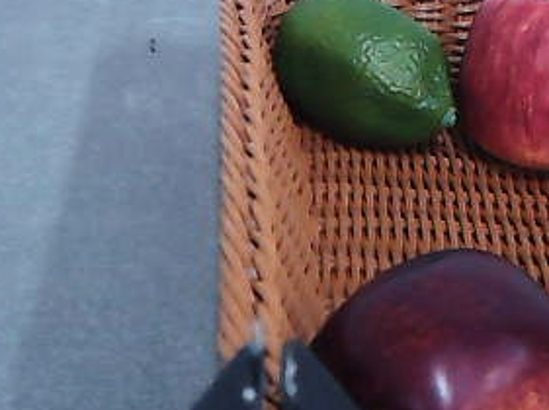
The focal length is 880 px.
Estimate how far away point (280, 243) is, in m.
0.242
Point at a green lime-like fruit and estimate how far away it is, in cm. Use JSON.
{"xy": [362, 69], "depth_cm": 34.6}
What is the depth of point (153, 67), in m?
0.443
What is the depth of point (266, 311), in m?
0.209
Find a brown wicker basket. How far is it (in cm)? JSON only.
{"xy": [319, 211], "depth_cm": 33.6}
